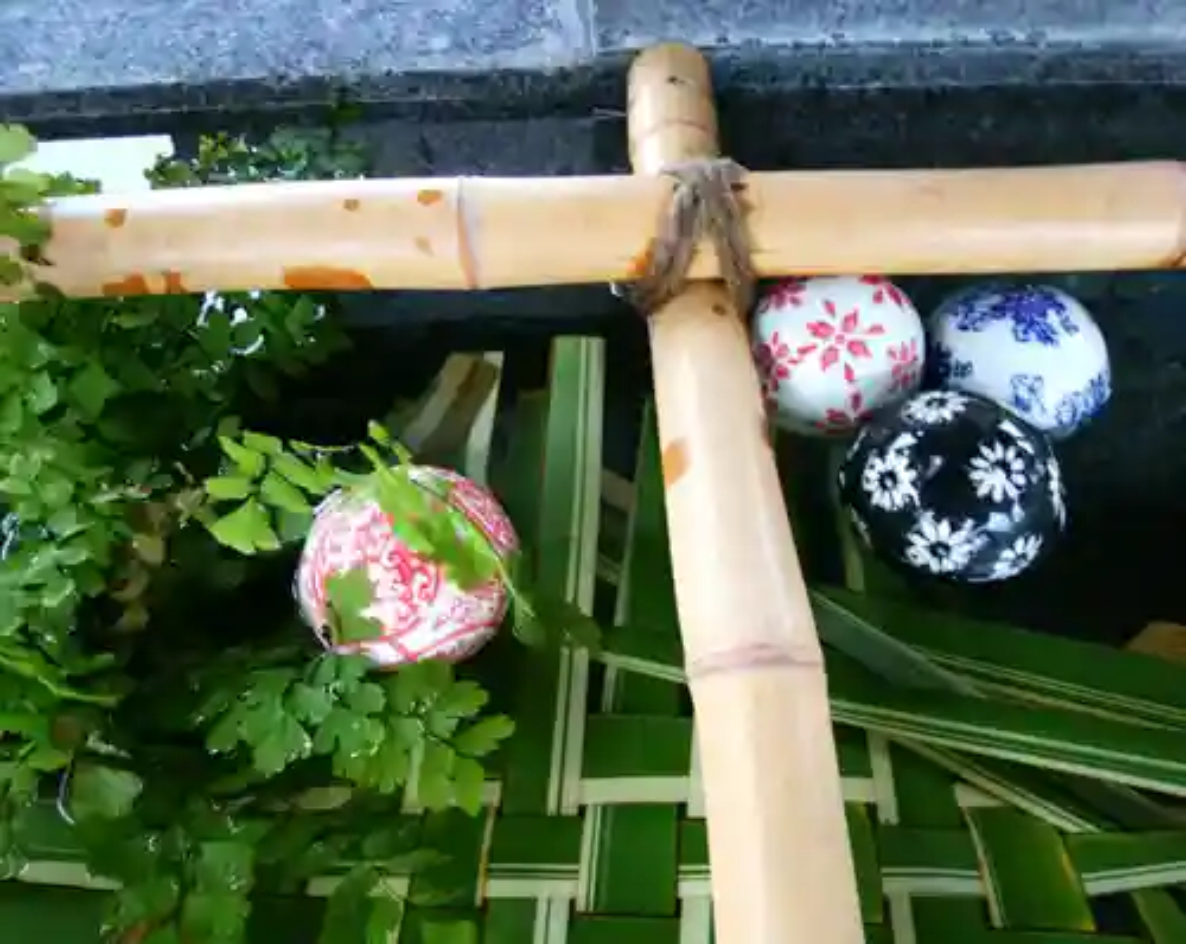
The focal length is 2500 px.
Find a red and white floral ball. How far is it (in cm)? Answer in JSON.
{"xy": [404, 577], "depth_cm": 86.5}
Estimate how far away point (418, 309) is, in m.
1.046
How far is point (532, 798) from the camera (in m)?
0.889
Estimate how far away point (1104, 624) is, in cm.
101.0
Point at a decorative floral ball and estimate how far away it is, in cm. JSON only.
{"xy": [954, 487], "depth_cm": 90.1}
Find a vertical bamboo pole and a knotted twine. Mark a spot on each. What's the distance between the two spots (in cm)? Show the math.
Vertical bamboo pole: at (743, 587), depth: about 81.8 cm
Knotted twine: at (698, 224), depth: about 89.1 cm
Gap across the image: about 12.6 cm
Depth gap = 89.1 - 81.8 = 7.3 cm
Total distance = sqrt(gap across the image^2 + depth gap^2) = sqrt(12.6^2 + 7.3^2) = 14.6 cm
